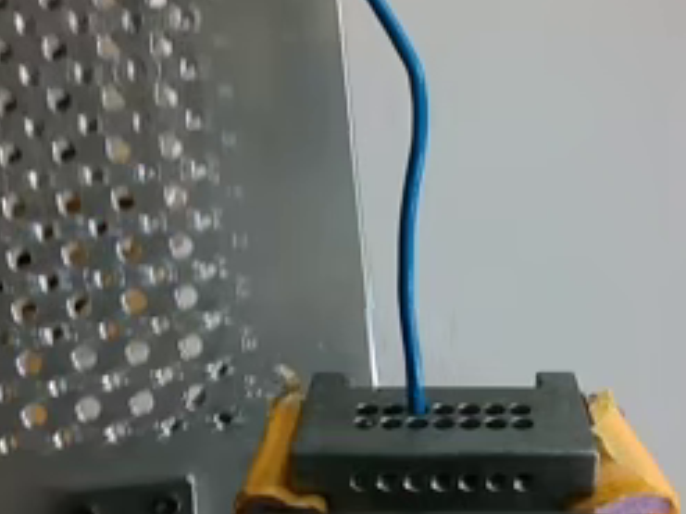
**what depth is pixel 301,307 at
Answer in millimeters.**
approx. 348 mm

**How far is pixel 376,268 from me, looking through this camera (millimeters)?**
approx. 361 mm

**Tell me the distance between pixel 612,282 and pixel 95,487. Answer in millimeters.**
approx. 235 mm

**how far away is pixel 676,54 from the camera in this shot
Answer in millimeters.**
approx. 378 mm

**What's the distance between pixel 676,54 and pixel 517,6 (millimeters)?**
approx. 77 mm

